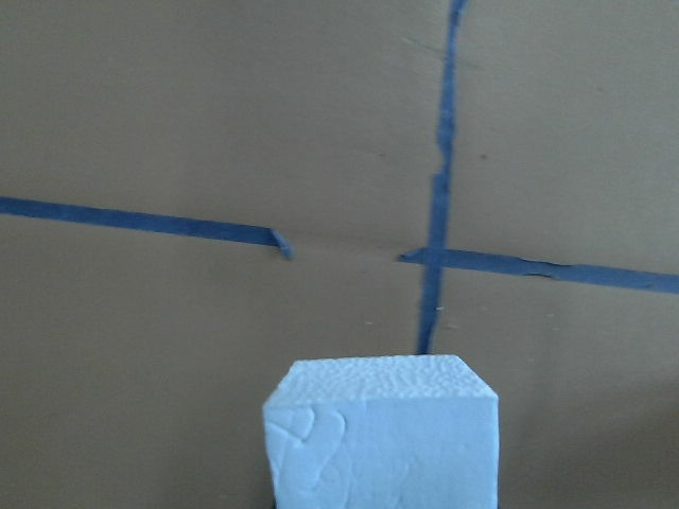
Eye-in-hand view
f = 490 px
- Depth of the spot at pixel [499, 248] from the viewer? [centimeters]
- around 26.3 cm
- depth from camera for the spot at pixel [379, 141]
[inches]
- around 10.6 in
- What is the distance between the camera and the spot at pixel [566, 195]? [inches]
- around 10.3 in
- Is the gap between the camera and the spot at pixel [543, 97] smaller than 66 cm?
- yes
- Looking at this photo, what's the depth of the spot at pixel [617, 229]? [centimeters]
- around 26.0 cm
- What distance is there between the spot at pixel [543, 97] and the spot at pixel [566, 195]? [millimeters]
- around 55 mm
